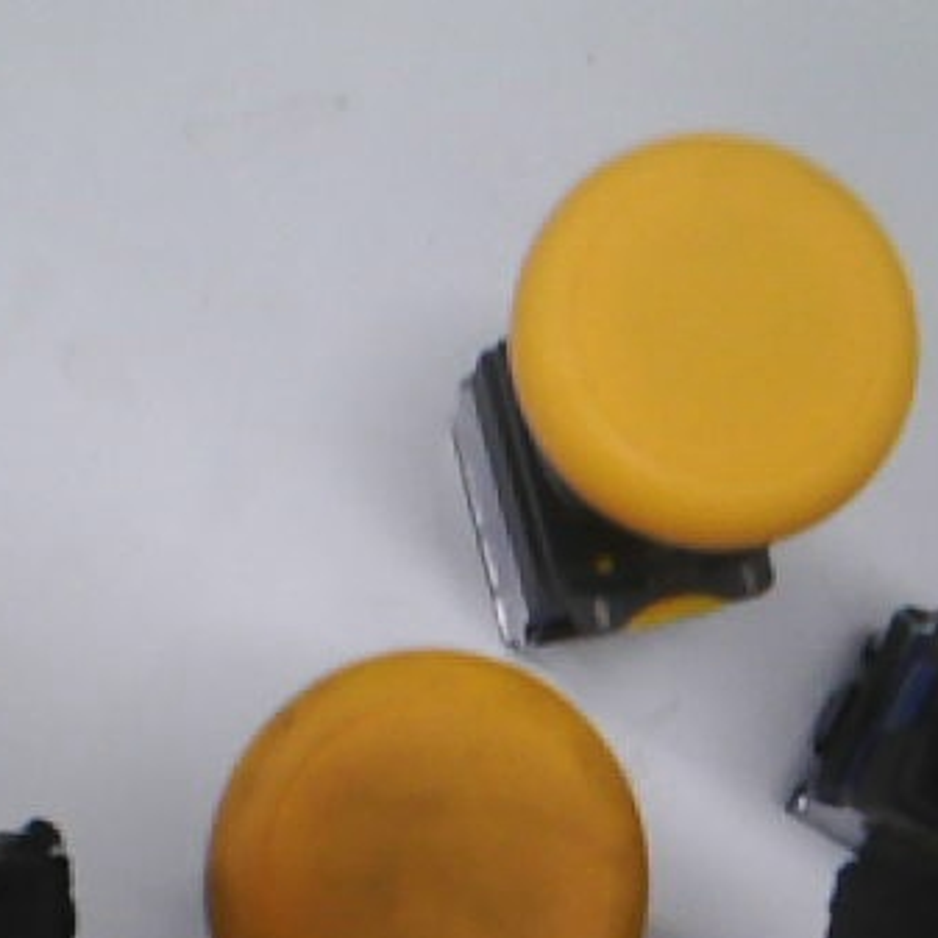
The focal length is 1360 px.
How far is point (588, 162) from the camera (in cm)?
21.0
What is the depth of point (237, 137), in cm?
20.5
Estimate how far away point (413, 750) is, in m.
0.12
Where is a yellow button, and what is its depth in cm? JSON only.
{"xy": [716, 327], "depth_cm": 12.6}
